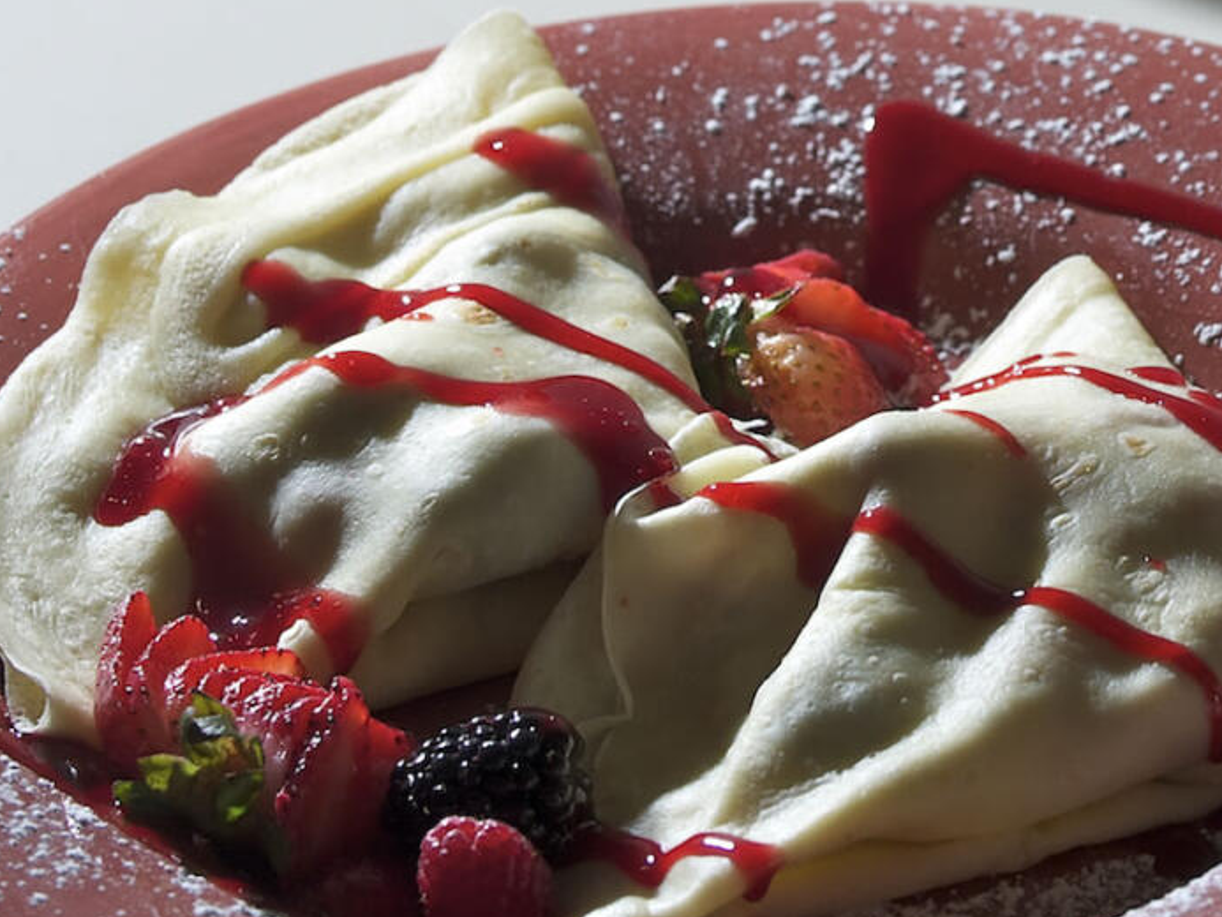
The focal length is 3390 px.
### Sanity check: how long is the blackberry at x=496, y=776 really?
approx. 26 mm

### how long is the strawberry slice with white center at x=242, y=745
approx. 41 mm

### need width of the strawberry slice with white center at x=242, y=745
approx. 26 mm

